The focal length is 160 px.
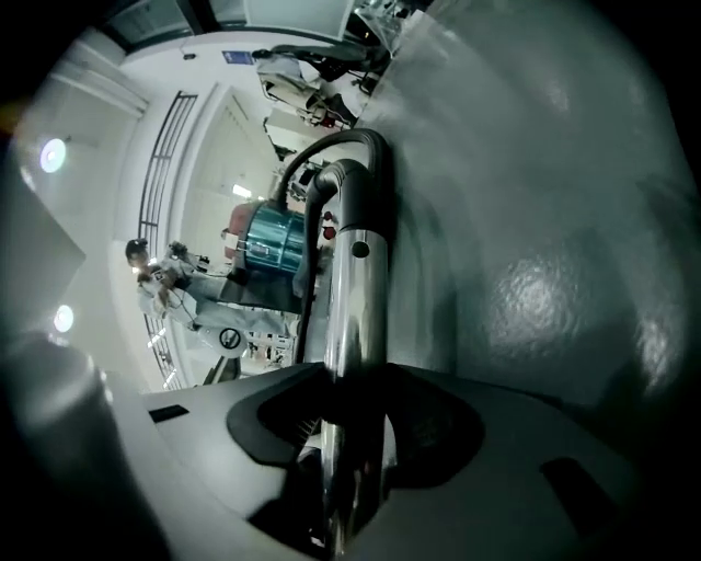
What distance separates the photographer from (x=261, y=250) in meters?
0.565

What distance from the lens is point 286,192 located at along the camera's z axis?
0.610 metres

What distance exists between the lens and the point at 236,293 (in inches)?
25.63

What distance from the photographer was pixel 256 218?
0.551 m

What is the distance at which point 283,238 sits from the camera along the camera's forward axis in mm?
582

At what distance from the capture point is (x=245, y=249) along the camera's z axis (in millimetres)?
549
